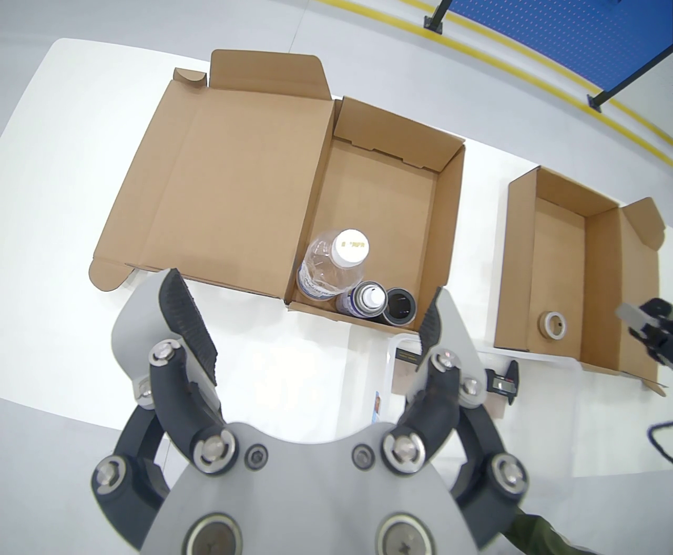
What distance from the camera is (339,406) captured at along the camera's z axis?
372 mm

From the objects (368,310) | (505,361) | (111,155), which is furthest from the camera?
(505,361)

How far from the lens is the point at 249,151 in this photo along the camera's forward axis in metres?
0.358

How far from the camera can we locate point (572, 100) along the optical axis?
172.5cm

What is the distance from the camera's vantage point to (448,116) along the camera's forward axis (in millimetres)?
1497

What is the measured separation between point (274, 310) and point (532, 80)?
2588 mm

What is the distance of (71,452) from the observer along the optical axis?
0.913 m

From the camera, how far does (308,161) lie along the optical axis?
350 millimetres

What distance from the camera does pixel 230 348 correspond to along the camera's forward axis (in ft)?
1.184

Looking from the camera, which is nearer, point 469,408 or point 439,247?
point 469,408

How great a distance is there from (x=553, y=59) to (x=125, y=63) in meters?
2.716

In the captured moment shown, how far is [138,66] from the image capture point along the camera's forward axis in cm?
39.5

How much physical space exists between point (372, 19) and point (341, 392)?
88.30 inches

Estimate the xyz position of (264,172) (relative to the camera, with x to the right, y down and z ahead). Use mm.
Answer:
(-76, -152, 350)

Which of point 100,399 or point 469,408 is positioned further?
point 100,399

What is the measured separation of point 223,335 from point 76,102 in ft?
1.496

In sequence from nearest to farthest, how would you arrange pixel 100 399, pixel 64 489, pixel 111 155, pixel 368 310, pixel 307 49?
pixel 368 310, pixel 100 399, pixel 111 155, pixel 64 489, pixel 307 49

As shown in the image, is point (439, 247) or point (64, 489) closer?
point (439, 247)

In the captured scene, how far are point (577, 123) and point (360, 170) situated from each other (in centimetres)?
244.6

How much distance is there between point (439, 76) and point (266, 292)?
6.550ft

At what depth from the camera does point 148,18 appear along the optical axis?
4.074 ft

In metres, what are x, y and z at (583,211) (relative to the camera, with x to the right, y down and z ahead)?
(0.541, -0.142, 0.477)

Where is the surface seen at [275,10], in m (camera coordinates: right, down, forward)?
(-0.260, -1.629, 1.404)
